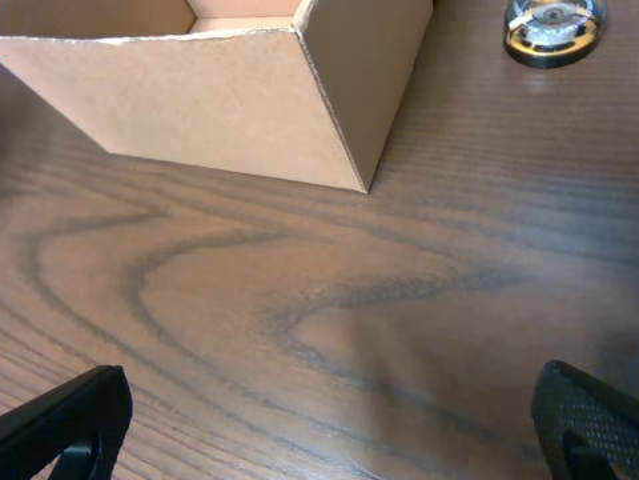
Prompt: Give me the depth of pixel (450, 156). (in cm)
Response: 21.3cm

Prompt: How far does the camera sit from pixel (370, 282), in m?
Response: 0.198m

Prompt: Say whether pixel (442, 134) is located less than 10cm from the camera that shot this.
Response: no

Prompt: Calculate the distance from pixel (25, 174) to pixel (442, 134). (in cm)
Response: 29.8cm

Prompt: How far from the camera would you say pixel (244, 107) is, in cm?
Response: 17.8cm

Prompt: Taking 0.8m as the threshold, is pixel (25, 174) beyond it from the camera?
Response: no

